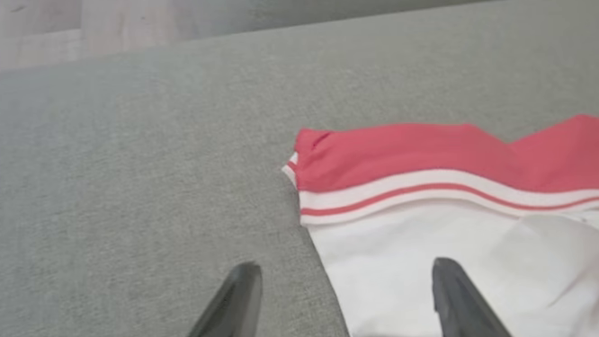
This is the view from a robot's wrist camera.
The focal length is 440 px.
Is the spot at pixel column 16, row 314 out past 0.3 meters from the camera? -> No.
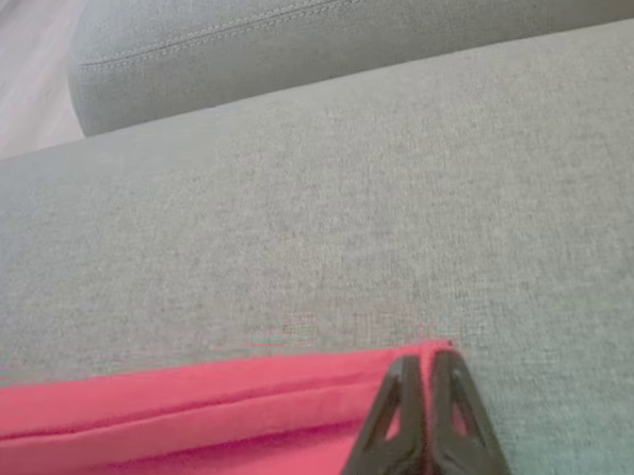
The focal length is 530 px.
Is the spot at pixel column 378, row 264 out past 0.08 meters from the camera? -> Yes.
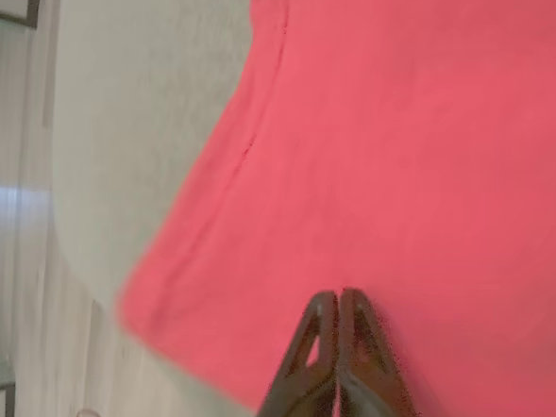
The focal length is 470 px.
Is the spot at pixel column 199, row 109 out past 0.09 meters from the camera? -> Yes.
